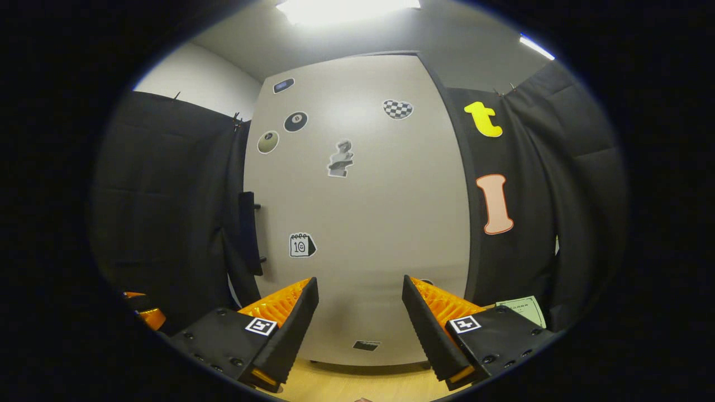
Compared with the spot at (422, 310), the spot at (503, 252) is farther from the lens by 19.7 inches.
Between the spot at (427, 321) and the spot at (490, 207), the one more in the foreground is the spot at (427, 321).
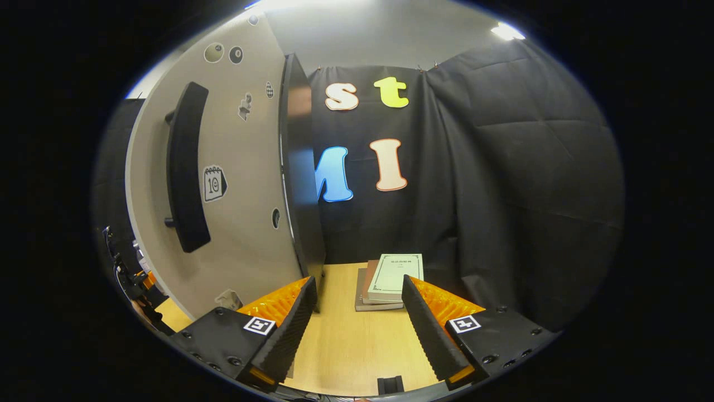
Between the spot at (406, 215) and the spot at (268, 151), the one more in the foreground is the spot at (268, 151).
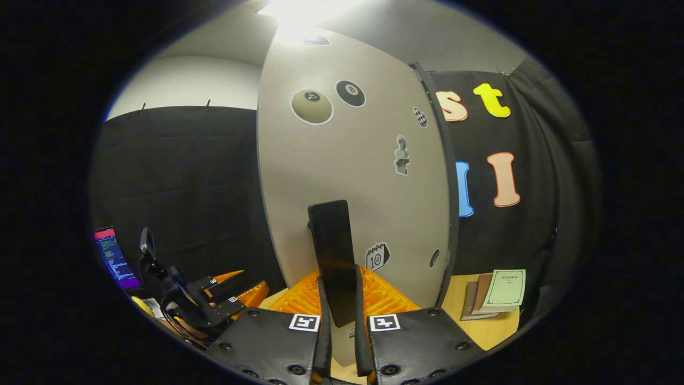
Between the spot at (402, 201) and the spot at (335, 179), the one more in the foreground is the spot at (335, 179).
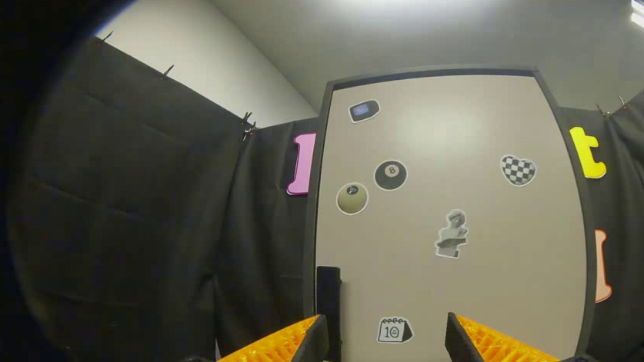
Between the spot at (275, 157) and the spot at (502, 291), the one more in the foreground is the spot at (502, 291).
